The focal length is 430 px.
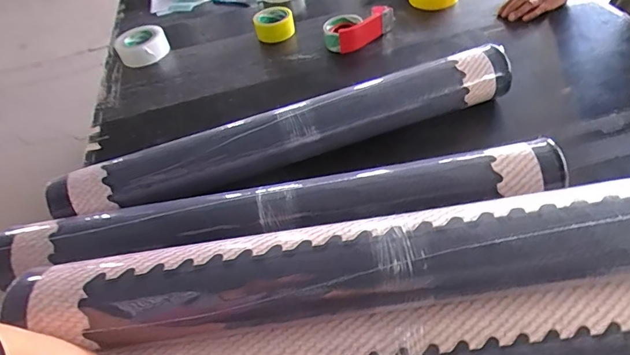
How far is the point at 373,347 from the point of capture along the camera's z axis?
44.3cm

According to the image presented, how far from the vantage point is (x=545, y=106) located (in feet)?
2.555

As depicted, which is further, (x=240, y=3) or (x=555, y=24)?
(x=240, y=3)

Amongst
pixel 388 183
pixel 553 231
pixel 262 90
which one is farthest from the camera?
pixel 262 90

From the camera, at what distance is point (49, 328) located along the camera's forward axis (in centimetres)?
42.1

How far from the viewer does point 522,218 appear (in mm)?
418

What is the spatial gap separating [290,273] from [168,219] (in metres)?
0.250

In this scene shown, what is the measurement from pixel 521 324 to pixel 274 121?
45.6 centimetres

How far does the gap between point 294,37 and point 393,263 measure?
2.595 feet

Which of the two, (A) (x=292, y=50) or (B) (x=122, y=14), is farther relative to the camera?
(B) (x=122, y=14)

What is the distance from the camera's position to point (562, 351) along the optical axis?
0.440 meters

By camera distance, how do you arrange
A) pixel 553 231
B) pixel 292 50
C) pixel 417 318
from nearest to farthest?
pixel 553 231, pixel 417 318, pixel 292 50

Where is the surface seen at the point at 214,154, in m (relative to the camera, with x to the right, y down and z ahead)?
(-0.163, -0.037, 0.694)

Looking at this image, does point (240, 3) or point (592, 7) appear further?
point (240, 3)

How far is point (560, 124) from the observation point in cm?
74.9

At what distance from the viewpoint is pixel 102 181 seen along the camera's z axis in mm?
673

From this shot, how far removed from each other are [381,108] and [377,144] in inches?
2.56

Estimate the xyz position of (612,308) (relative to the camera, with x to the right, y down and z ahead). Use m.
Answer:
(0.303, 0.133, 0.435)

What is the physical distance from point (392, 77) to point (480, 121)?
180 mm

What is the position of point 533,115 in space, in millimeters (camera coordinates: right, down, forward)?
(391, -111, 763)

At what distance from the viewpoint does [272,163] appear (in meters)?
0.727

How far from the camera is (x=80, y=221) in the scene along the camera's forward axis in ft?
2.061

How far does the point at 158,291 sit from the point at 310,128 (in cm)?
37.0
